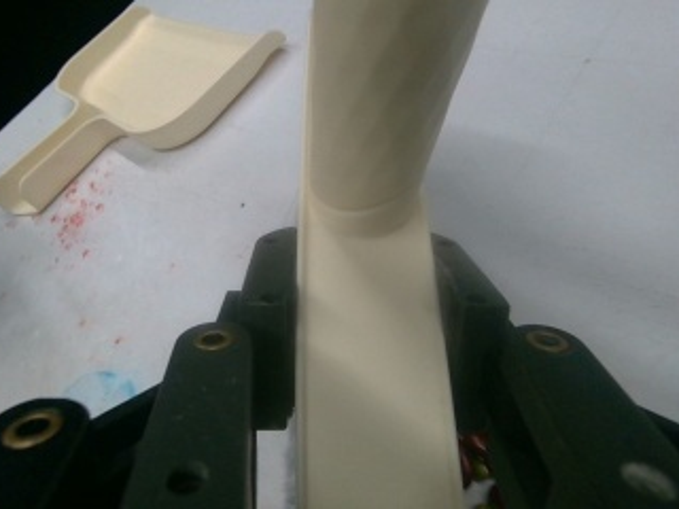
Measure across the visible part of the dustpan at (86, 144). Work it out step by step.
Real size ≈ 17.9 cm
Edges: (19, 212), (203, 28)
Size in the image = √((203 - 19)² + (212 - 28)²) = 260 px
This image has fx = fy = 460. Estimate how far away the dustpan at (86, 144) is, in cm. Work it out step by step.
Distance from the camera = focal length · real size / size in the image = 460 · 17.9 / 260 = 31.7 cm
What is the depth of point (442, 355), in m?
0.082
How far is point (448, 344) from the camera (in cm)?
8.4
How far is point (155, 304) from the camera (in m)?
0.210
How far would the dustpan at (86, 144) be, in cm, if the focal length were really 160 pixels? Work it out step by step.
Distance from the camera = focal length · real size / size in the image = 160 · 17.9 / 260 = 11.0 cm
